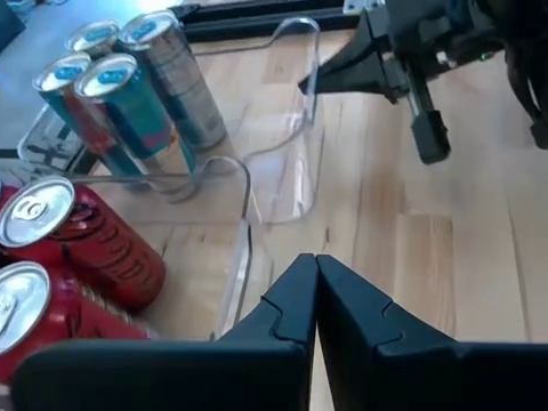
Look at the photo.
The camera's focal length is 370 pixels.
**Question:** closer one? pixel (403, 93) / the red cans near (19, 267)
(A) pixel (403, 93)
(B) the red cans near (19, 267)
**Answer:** (B)

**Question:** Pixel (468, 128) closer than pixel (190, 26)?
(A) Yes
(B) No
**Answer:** (A)

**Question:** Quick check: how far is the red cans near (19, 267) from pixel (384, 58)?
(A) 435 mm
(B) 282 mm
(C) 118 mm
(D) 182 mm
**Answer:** (B)

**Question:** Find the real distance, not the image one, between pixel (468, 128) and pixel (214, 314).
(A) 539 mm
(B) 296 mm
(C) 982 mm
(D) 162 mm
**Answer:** (B)

